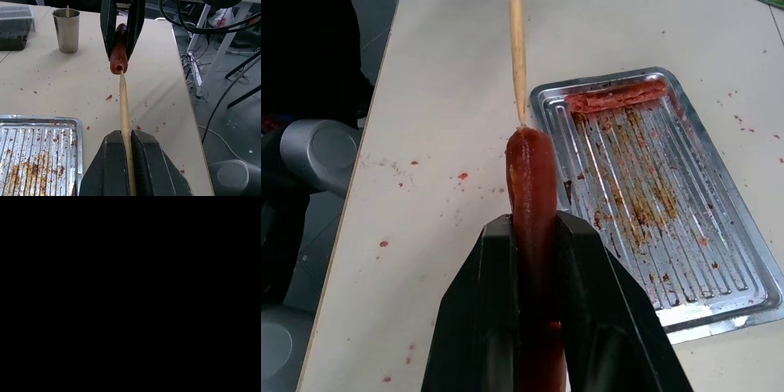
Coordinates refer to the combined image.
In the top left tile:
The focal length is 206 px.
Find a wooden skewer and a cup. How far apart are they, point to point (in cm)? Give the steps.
Wooden skewer: at (124, 114), depth ≈ 11.1 cm
Cup: at (66, 30), depth ≈ 45.0 cm
Gap across the image ≈ 22.5 cm
Depth gap = 45.0 − 11.1 = 33.9 cm
Distance = √(gap across the image² + depth gap²) = √(22.5² + 33.9²) = 40.7 cm
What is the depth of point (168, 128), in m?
0.334
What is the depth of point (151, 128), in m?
0.332
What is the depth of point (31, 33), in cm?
55.4
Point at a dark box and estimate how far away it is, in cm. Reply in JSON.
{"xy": [9, 33], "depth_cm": 47.2}
